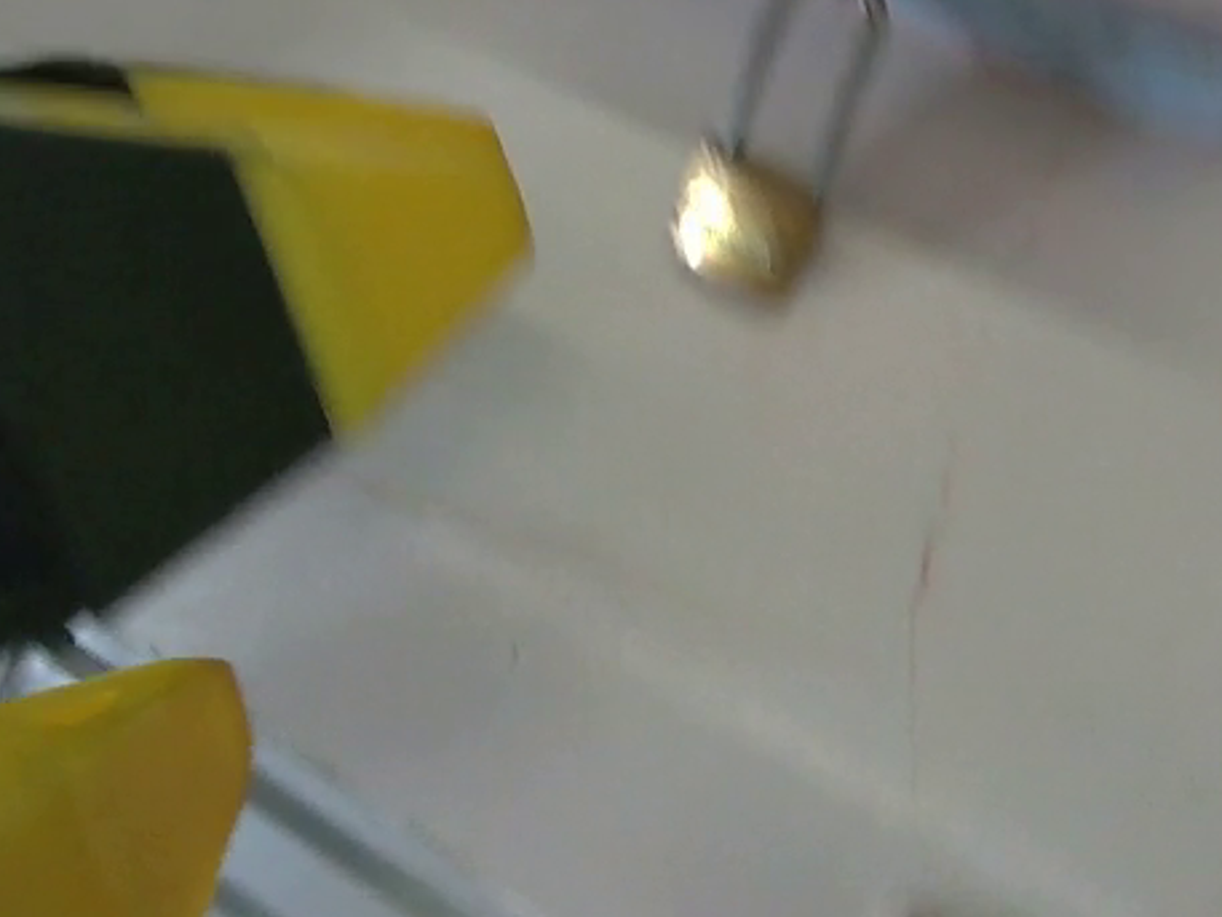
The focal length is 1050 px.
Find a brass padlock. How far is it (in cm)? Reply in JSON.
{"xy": [744, 225], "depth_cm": 22.4}
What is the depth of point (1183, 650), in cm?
21.5
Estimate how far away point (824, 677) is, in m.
0.234
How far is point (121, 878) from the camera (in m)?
0.078
